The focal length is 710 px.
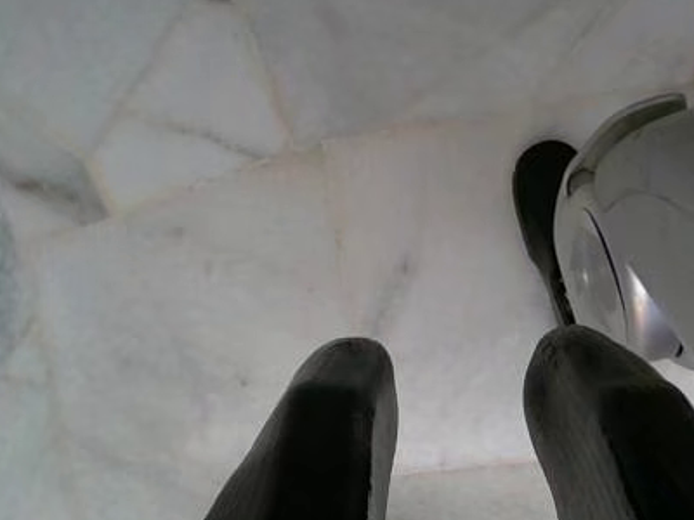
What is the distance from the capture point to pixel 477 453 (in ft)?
2.128

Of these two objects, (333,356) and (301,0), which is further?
(301,0)

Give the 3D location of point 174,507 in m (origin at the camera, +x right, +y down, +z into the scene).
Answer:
(-0.177, 0.255, 0.726)

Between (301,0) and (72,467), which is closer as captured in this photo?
(301,0)

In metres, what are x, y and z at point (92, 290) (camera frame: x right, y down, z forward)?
(-0.251, 0.031, 0.723)

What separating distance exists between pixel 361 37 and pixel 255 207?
0.181 metres

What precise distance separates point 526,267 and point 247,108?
11.58 inches

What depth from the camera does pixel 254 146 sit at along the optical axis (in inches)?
26.36

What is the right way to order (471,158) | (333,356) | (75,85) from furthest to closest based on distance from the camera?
(75,85)
(471,158)
(333,356)

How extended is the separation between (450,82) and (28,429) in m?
0.555

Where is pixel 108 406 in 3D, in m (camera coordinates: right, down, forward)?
(-0.242, 0.151, 0.732)

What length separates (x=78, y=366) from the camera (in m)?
0.736

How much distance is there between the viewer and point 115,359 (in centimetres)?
72.5

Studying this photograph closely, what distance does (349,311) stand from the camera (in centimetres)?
66.4

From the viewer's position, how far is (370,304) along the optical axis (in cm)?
65.9

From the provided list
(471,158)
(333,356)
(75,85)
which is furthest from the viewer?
(75,85)

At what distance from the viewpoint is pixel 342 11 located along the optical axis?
2.102ft

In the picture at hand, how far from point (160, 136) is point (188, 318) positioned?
175mm

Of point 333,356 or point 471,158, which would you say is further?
point 471,158

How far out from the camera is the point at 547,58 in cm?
60.8

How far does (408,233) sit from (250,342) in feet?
0.615

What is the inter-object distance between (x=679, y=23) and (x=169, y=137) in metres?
0.467

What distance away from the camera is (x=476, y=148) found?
626mm
